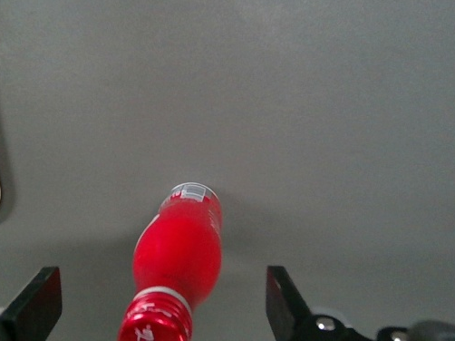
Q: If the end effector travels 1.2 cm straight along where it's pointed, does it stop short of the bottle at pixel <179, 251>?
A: yep
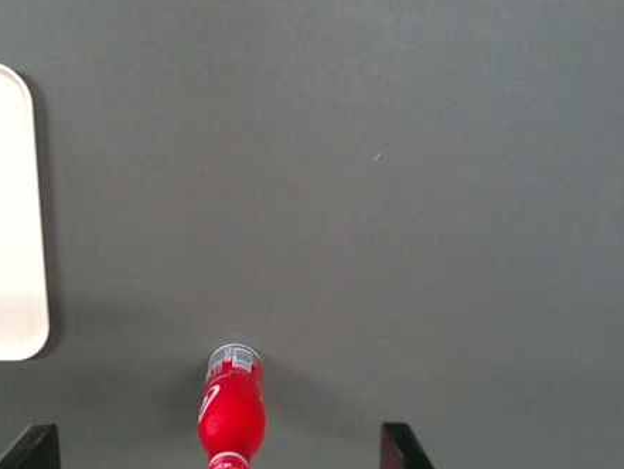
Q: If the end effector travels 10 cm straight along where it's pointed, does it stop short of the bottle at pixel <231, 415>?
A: yep
